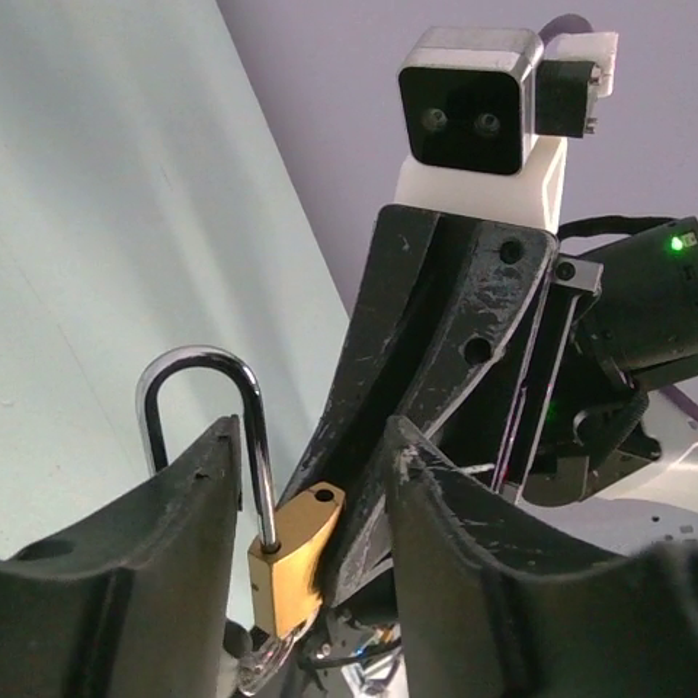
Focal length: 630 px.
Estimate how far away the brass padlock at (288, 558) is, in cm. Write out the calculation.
Actual size ≈ 3.5 cm
Endpoints: (272, 634), (304, 491)
Apparent size = sqrt((304 - 272)^2 + (634 - 491)^2) = 147 px
Depth = focal length * actual size / apparent size = 630 * 3.5 / 147 = 15.0 cm
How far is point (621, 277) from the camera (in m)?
0.252
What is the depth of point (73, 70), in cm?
53.4
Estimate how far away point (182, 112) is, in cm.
65.1
